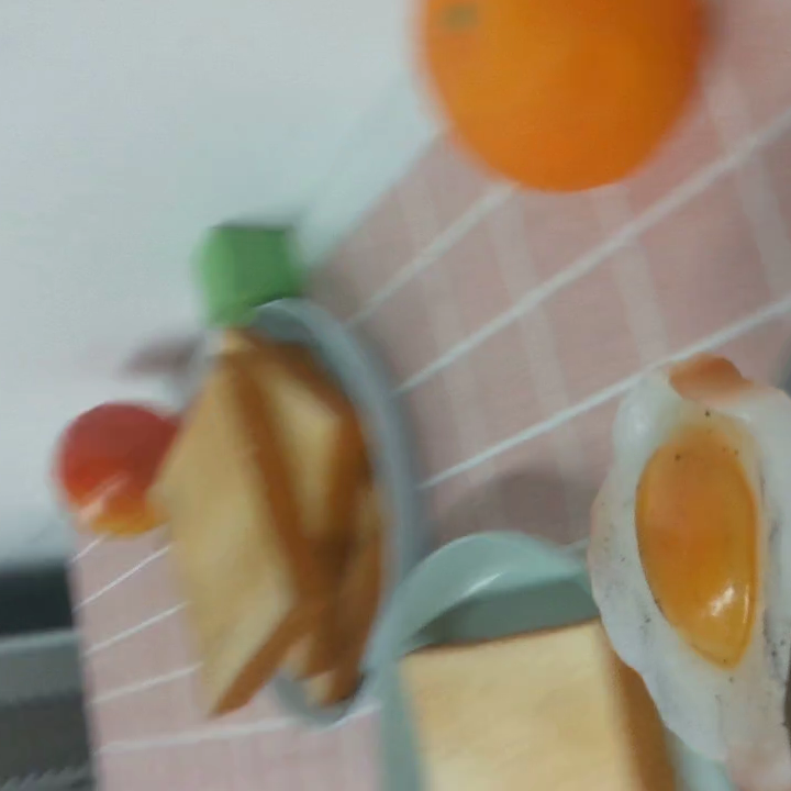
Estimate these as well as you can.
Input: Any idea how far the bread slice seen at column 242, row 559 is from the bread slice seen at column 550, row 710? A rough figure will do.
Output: 16 centimetres.
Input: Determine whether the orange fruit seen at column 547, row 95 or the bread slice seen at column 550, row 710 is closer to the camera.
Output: The orange fruit.
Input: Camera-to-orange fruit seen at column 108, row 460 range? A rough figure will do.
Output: 54 centimetres.
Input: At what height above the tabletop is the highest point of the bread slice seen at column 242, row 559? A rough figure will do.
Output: 5 centimetres.
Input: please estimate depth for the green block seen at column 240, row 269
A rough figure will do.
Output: 45 centimetres.
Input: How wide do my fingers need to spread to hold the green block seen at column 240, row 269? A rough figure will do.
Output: 5 centimetres.
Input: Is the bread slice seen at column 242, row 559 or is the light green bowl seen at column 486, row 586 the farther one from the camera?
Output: The bread slice.
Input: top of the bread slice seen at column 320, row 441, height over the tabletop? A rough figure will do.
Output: 4 centimetres.
